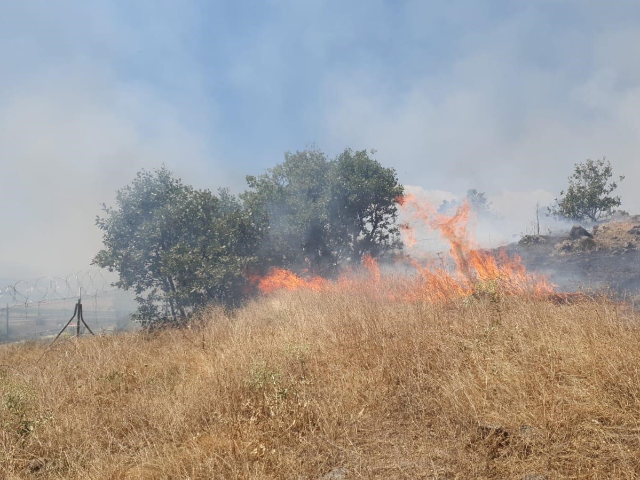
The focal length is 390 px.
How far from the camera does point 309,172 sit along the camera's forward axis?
2150 cm

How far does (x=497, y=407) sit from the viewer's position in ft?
12.4

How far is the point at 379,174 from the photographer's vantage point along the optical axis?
21529 mm

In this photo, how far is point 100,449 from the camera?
14.6 feet

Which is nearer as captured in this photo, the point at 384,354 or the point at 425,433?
the point at 425,433

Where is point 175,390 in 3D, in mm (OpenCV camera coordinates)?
(-2053, 2154, 5712)

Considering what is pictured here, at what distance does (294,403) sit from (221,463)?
1.06 m

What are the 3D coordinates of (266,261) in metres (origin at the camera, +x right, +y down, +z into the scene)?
(-2.51, 1.01, 18.66)

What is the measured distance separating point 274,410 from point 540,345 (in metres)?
3.25

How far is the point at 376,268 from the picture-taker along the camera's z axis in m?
20.5

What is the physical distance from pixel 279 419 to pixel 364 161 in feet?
60.2

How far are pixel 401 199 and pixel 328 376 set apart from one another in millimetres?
17533

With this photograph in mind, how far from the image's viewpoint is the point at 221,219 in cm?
1621

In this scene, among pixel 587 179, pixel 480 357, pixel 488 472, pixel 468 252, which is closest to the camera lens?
pixel 488 472

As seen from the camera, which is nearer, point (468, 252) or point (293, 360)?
point (293, 360)

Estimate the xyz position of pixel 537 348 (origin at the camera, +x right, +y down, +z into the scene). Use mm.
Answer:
(2635, 1312, 4549)

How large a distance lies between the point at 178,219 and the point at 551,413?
1413cm

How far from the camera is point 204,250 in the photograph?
1546cm

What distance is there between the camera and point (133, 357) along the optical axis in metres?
7.66

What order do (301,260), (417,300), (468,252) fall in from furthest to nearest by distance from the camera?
(301,260)
(468,252)
(417,300)

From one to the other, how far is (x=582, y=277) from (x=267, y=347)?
13.3 m

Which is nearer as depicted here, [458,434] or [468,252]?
[458,434]

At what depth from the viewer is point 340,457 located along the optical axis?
12.1ft
